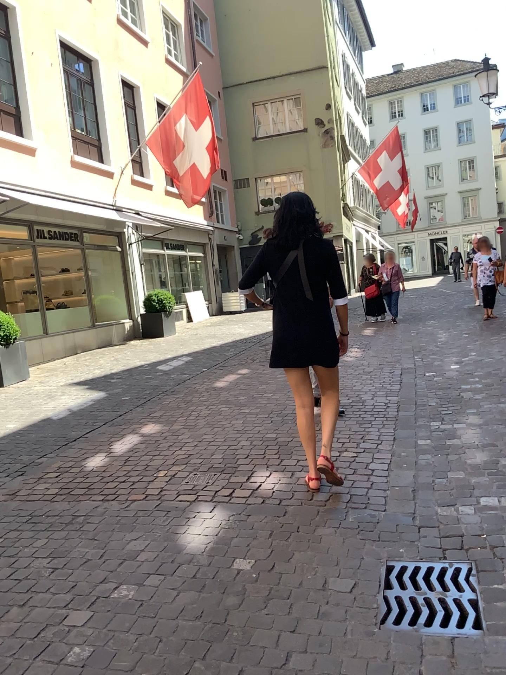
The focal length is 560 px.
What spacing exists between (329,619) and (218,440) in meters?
2.46

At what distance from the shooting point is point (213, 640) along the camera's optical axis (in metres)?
2.02

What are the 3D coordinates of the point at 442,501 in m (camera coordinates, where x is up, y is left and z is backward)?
(-0.89, -1.02, -3.04)

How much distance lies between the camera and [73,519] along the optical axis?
318 centimetres

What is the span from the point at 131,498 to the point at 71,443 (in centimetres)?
168

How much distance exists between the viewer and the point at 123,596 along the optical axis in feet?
7.70

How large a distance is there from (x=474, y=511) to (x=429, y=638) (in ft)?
3.37

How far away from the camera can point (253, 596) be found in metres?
2.29

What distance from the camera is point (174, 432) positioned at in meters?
4.86

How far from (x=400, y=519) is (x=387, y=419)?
1.83m

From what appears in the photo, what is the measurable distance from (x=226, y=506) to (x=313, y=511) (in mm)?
497

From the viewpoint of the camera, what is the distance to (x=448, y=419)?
14.5 feet

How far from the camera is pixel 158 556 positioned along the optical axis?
2.66 m

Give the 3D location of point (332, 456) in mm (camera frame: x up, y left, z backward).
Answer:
(-834, -540, -3895)

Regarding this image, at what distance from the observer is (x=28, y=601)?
2367mm

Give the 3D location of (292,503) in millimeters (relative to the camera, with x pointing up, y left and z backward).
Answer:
(-942, -216, -3156)

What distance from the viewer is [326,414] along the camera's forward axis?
131 inches
